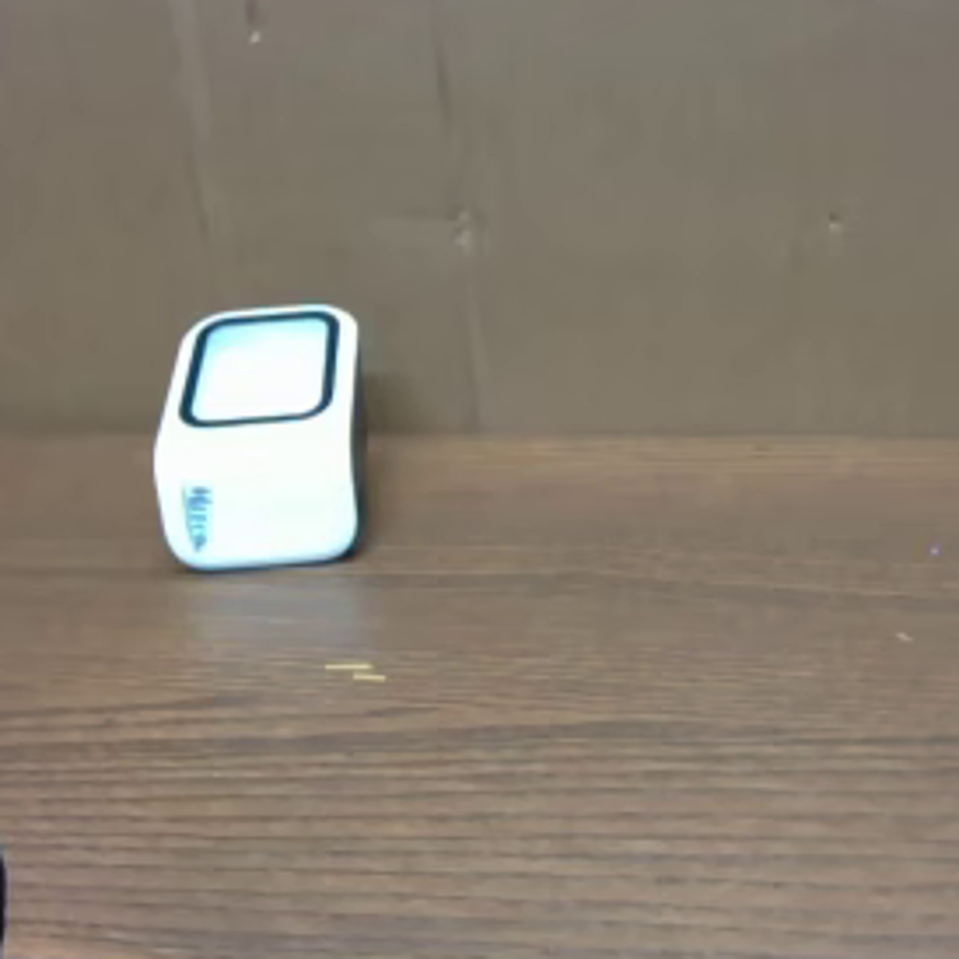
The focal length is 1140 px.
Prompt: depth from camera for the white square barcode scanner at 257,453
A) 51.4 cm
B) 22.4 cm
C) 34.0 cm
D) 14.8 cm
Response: A)

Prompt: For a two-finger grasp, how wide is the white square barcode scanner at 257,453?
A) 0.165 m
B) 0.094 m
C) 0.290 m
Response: B)

